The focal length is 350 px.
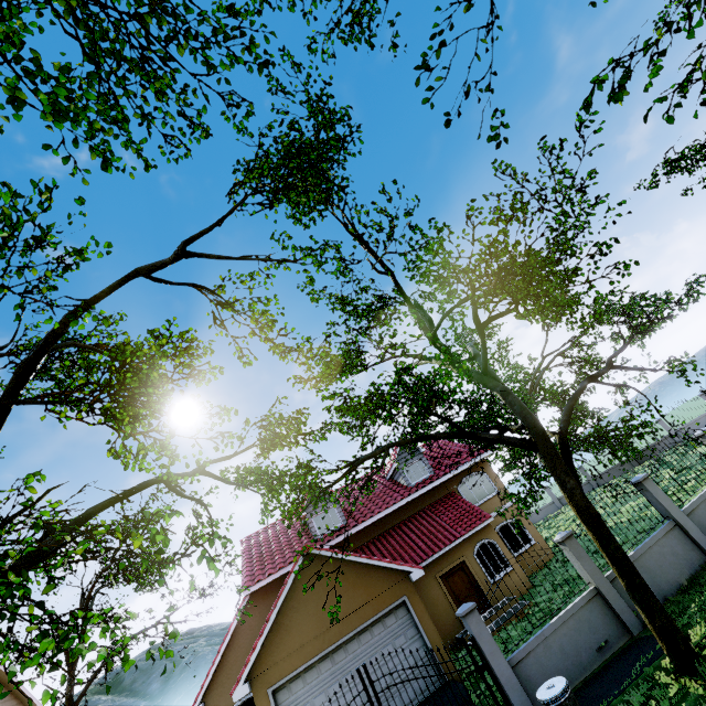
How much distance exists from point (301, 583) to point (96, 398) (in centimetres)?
936

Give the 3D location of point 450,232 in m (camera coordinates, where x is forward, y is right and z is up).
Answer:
(9.55, 2.64, 3.27)

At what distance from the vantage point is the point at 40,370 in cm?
968

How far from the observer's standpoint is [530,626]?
12344mm

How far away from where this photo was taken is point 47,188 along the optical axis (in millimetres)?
5715

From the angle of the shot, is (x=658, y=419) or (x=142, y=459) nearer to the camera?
(x=142, y=459)

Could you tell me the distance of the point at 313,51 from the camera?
880 cm

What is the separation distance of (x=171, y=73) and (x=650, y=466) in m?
38.4

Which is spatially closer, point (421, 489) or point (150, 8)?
point (150, 8)

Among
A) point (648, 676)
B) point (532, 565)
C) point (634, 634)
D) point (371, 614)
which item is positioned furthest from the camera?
point (532, 565)

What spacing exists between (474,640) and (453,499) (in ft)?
38.5

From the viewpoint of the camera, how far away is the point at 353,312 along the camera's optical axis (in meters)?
12.2

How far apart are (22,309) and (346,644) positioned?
13.2m

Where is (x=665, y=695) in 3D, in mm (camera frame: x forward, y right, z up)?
(6660, 5900, -6462)

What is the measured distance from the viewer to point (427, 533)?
1814cm

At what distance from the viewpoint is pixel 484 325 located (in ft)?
34.6

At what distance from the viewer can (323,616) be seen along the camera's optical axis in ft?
39.8

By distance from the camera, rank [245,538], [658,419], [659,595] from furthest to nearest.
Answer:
[658,419] → [245,538] → [659,595]

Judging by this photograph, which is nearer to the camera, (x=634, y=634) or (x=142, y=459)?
(x=142, y=459)

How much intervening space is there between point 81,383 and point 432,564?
641 inches

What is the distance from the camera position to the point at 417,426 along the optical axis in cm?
1370

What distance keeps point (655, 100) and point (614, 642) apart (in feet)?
39.0

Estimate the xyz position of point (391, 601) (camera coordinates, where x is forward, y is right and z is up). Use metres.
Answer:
(12.52, 1.35, -8.83)
